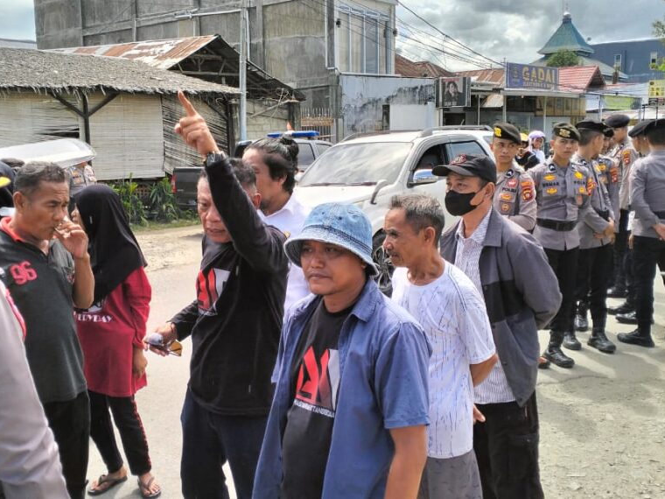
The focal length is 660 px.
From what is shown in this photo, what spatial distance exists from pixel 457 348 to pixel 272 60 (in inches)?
950

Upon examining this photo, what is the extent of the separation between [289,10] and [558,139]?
2056 centimetres

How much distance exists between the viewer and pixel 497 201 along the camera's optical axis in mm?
5569

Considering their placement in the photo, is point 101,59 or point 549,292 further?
point 101,59

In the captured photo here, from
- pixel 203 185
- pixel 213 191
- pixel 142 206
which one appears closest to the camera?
pixel 213 191

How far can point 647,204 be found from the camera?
6.47 metres

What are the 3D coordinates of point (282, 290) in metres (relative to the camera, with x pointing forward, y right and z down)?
(2.86, -0.22, 0.18)

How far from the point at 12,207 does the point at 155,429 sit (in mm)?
1812

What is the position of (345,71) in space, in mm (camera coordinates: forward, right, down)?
(25207, 466, -6825)

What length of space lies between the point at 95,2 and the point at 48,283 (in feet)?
106

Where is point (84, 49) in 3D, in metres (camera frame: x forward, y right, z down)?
(24.45, -9.48, -7.65)

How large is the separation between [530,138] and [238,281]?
8.48 m

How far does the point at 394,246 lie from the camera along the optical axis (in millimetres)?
2651

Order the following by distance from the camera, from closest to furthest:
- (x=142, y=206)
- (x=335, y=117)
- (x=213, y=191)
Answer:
(x=213, y=191) < (x=142, y=206) < (x=335, y=117)

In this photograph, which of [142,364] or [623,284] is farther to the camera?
[623,284]

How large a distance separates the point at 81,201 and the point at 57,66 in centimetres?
1391

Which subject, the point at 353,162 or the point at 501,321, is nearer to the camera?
the point at 501,321

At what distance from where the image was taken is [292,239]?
2.14m

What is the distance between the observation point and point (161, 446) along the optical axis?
4.18 meters

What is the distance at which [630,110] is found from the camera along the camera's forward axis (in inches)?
1162

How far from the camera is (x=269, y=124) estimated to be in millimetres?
21187

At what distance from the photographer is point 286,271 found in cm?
278

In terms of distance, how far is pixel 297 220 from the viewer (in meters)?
3.29
